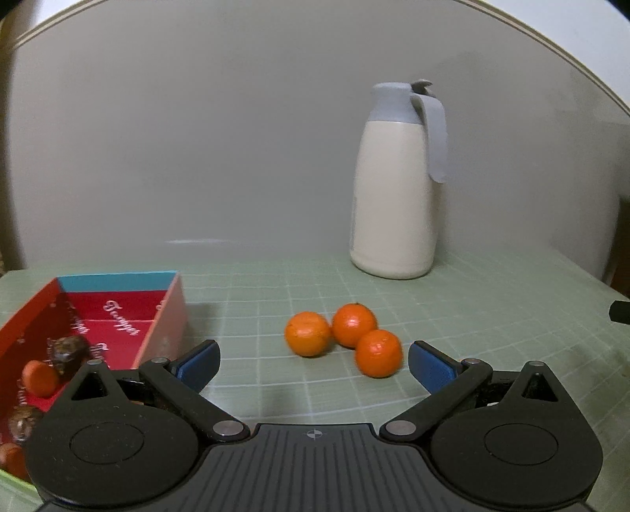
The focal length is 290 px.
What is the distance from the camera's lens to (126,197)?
42.2 centimetres

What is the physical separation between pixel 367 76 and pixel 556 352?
0.473m

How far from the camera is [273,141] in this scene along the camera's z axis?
1.399ft

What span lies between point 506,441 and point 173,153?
0.507 meters

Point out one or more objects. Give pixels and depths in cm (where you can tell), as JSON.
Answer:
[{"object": "red box", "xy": [164, 321], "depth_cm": 20.8}, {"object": "orange fruit", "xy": [40, 378]}]

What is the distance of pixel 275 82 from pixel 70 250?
0.497m

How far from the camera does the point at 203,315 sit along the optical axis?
30.3cm

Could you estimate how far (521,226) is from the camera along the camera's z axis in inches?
21.22

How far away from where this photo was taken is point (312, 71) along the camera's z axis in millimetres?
387

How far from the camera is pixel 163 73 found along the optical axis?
1.152 ft

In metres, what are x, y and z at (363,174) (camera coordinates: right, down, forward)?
(0.064, -0.128, 0.369)

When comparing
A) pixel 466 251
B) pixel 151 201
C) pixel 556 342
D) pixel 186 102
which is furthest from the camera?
pixel 466 251

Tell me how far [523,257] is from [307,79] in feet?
1.754

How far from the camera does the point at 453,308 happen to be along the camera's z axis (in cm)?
32.4

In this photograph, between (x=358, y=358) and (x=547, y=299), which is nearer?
(x=358, y=358)

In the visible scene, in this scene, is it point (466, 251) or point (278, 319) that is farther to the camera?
point (466, 251)

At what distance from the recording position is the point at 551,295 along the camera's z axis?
1.132 feet

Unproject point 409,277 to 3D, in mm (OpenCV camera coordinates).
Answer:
(130, 7, 390)
